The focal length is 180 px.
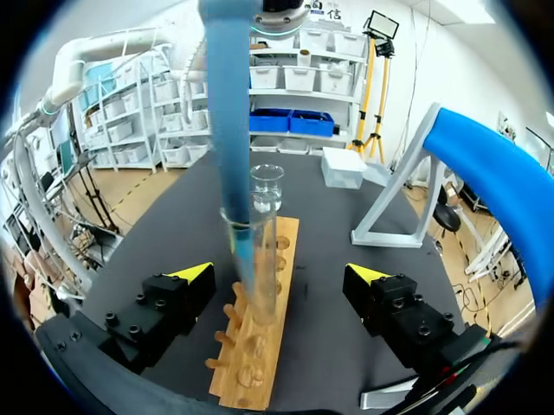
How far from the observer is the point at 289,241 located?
21.4 cm

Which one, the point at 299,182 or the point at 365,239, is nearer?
the point at 365,239

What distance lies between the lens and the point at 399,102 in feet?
5.559

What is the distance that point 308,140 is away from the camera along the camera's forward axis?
2091 millimetres

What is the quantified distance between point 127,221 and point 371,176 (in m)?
2.023

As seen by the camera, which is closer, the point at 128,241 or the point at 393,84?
the point at 128,241

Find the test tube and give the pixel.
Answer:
[267,233]

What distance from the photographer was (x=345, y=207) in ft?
1.323

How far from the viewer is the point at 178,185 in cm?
46.4

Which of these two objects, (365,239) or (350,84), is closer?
(365,239)

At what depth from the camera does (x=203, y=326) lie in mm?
188

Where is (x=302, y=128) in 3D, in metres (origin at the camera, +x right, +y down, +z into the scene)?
(0.203, -0.687, 1.606)

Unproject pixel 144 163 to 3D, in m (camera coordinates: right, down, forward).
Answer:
(-2.041, -0.569, 2.132)

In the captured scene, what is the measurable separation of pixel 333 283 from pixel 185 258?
0.817ft

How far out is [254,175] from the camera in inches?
14.25

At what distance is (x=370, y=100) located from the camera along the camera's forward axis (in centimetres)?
175.1

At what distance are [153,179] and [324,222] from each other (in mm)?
2451

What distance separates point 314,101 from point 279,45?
0.851m
